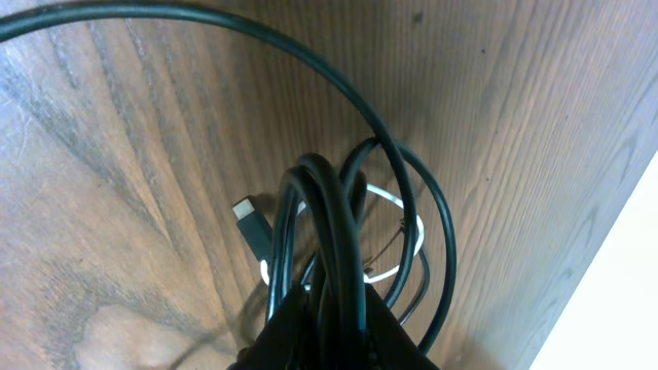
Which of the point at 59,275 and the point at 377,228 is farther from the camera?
the point at 377,228

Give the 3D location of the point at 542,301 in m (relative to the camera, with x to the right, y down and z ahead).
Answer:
(0.335, 0.185, 0.526)

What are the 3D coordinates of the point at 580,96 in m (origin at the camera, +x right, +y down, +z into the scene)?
(0.188, -0.068, 0.249)

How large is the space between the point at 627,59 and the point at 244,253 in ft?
1.03

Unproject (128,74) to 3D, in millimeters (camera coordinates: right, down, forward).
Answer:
(-63, -34, 102)

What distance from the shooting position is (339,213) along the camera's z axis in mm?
74

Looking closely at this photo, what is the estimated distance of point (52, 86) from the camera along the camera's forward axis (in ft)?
0.31

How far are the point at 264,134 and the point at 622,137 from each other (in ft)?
1.24

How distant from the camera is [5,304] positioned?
120mm

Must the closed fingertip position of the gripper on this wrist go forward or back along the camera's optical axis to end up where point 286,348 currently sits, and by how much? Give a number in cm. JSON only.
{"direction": "back", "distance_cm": 3.3}

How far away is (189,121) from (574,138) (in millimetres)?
303

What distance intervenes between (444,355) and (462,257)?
19.6cm

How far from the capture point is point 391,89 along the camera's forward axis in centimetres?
15.6

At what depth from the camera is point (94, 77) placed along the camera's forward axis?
0.10 metres

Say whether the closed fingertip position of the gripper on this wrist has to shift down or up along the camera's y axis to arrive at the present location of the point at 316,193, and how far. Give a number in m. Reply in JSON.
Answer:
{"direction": "up", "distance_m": 0.032}

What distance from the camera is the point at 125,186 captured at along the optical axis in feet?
0.39

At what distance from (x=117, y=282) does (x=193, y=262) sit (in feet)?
0.10

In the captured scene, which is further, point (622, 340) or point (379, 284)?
point (622, 340)

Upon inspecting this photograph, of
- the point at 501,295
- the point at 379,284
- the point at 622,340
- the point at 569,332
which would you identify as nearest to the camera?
the point at 379,284

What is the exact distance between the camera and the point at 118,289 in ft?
0.46

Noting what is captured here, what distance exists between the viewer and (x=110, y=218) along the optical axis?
4.81 inches

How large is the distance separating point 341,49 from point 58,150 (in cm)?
10.4

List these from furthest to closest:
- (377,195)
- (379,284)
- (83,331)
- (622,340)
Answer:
(622,340) → (379,284) → (377,195) → (83,331)

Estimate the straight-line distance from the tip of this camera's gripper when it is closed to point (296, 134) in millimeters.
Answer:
75

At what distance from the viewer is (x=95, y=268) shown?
13.0 cm

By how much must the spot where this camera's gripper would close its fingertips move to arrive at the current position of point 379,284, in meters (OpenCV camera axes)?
(0.036, 0.038, 0.148)

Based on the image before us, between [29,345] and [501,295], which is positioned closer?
[29,345]
